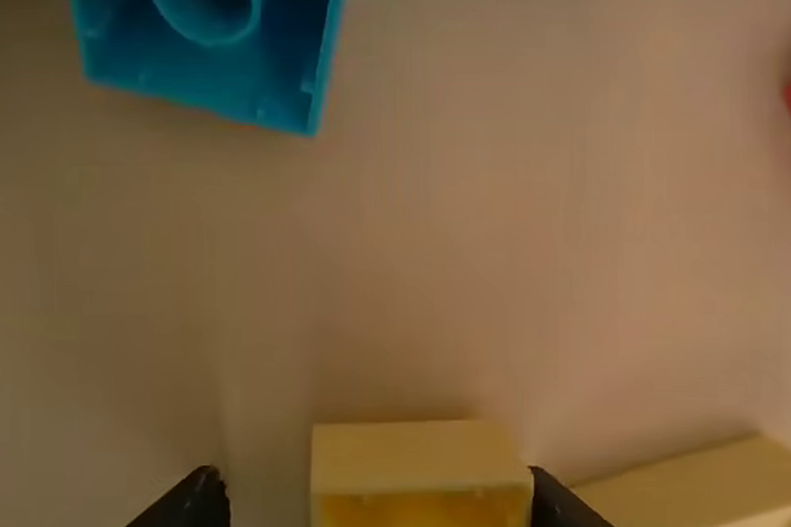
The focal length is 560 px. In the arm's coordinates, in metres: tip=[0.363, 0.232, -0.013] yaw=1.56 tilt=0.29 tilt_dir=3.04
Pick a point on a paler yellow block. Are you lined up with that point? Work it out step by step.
Paler yellow block: at (703, 493)
Going straight down, the gripper lands at: (367, 499)
Error right in the picture ~ 0.060 m
Error up in the picture ~ -0.002 m
Picture right, in the arm's axes = (cos(yaw), sin(yaw)) = (cos(1.56), sin(1.56)) = (0.011, 1.000)
Picture up, in the arm's axes = (-sin(yaw), cos(yaw)) = (-1.000, 0.011)
Move = error right * picture right + error up * picture up = 0.060 * (0.011, 1.000) + (-0.002) * (-1.000, 0.011) = (0.003, 0.060) m
Goal = tip + move = (0.363, 0.232) + (0.003, 0.060) = (0.366, 0.292) m
Distance to move = sqrt(0.003**2 + 0.060**2) = 0.060 m
Lined up (within 0.02 m)? 0.060 >= 0.02, so no
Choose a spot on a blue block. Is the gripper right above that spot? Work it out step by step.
Blue block: at (216, 43)
Going straight down, the gripper lands at: (367, 499)
Error right in the picture ~ -0.018 m
Error up in the picture ~ 0.069 m
Picture right, in the arm's axes = (cos(yaw), sin(yaw)) = (cos(1.56), sin(1.56)) = (0.011, 1.000)
Picture up, in the arm's axes = (-sin(yaw), cos(yaw)) = (-1.000, 0.011)
Move = error right * picture right + error up * picture up = -0.018 * (0.011, 1.000) + 0.069 * (-1.000, 0.011) = (-0.069, -0.017) m
Goal = tip + move = (0.363, 0.232) + (-0.069, -0.017) = (0.294, 0.215) m
Distance to move = sqrt((-0.069)**2 + (-0.017)**2) = 0.071 m
Lined up (within 0.02 m)? 0.071 >= 0.02, so no
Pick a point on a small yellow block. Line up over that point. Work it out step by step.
Small yellow block: at (416, 457)
Going straight down, the gripper lands at: (367, 499)
Error right in the picture ~ 0.008 m
Error up in the picture ~ 0.009 m
Picture right, in the arm's axes = (cos(yaw), sin(yaw)) = (cos(1.56), sin(1.56)) = (0.011, 1.000)
Picture up, in the arm's axes = (-sin(yaw), cos(yaw)) = (-1.000, 0.011)
Move = error right * picture right + error up * picture up = 0.008 * (0.011, 1.000) + 0.009 * (-1.000, 0.011) = (-0.009, 0.008) m
Goal = tip + move = (0.363, 0.232) + (-0.009, 0.008) = (0.354, 0.240) m
Distance to move = sqrt((-0.009)**2 + 0.008**2) = 0.012 m
Lined up already (within 0.02 m)? 0.012 < 0.02, so yes
